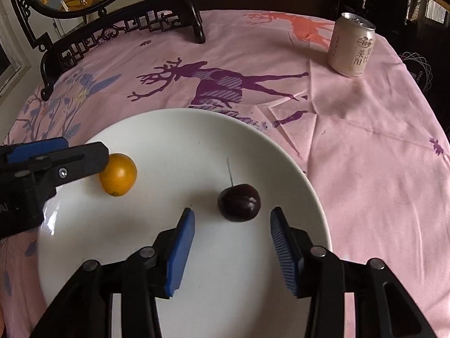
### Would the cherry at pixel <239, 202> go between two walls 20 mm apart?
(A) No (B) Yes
(A)

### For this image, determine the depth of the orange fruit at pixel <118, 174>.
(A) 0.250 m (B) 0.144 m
(B)

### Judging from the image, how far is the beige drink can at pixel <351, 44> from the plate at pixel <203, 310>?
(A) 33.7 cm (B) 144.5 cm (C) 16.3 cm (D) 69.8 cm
(A)

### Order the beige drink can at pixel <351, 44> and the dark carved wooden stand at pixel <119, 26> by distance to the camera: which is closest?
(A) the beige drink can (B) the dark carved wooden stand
(A)

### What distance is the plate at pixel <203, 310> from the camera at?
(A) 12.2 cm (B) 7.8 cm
(A)

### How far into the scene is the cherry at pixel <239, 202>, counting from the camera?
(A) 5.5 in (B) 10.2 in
(A)

